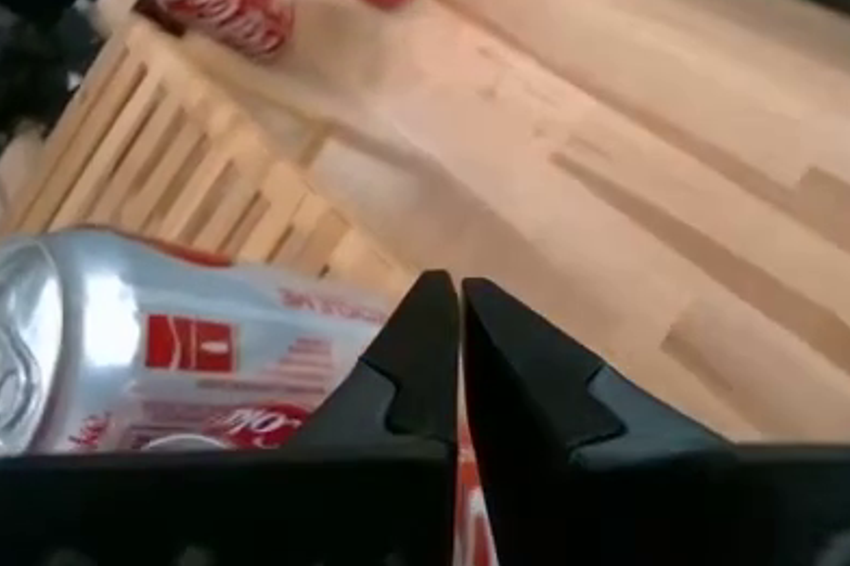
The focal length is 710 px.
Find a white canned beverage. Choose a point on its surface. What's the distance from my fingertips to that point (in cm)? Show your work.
Where the fingertips would meet: at (474, 298), depth ~ 10.9 cm
White canned beverage: at (116, 335), depth ~ 13.8 cm
Forward = object depth - fingertip depth = 13.8 - 10.9 = 2.9 cm
Right of the fingertips ~ -6.8 cm
Down from the fingertips ~ 1.2 cm
Total distance = sqrt(forward**2 + right**2 + down**2) = sqrt(2.9**2 + (-6.8)**2 + 1.2**2) = 7.5 cm
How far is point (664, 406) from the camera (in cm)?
6.6
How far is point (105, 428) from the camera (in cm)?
13.5
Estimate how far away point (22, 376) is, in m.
0.137
